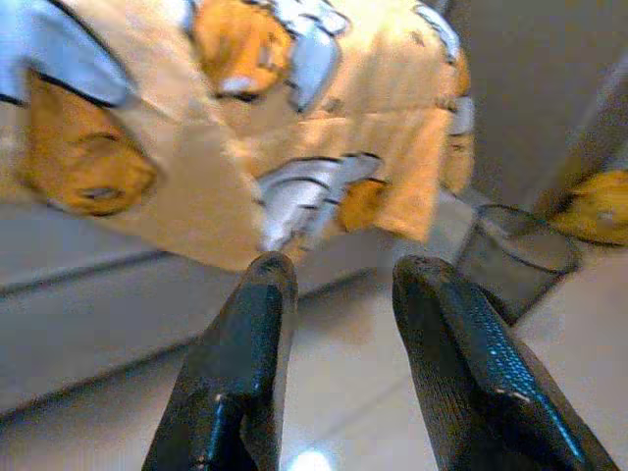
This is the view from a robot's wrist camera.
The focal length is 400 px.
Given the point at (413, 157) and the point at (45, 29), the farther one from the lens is the point at (413, 157).
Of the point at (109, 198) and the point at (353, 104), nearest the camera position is the point at (109, 198).
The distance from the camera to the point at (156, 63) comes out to 13.8 inches.
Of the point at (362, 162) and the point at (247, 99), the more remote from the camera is the point at (362, 162).
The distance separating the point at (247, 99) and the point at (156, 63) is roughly 4.9 inches.
